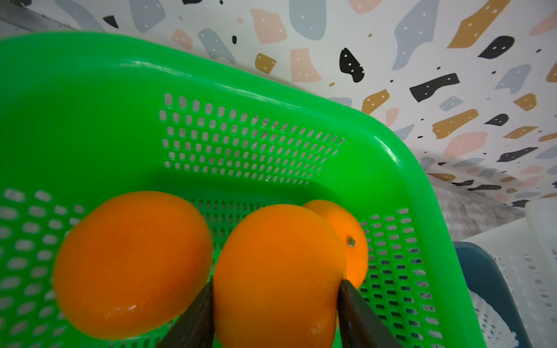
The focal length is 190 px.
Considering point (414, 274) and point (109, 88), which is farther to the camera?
point (414, 274)

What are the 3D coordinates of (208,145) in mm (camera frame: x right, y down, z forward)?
(-49, -24, 142)

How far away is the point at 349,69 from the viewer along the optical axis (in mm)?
206

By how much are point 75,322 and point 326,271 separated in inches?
4.62

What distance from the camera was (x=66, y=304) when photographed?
0.294 feet

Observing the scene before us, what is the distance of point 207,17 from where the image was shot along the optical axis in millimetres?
178

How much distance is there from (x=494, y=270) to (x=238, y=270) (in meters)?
0.269

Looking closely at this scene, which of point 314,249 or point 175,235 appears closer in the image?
point 314,249

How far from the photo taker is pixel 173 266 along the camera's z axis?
0.102m

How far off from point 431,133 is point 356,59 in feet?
0.570

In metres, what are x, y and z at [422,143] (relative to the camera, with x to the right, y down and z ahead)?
(0.228, -0.053, 0.301)

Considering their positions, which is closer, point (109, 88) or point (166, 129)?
point (109, 88)

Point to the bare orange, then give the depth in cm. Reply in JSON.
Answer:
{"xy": [271, 246], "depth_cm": 7.9}

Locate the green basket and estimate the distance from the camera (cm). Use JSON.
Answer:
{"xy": [120, 75], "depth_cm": 9.5}

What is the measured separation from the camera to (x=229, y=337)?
0.242ft

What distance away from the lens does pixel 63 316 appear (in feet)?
0.378

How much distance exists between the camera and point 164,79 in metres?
0.101

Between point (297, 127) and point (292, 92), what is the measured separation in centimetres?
2.1

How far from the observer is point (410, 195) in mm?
139
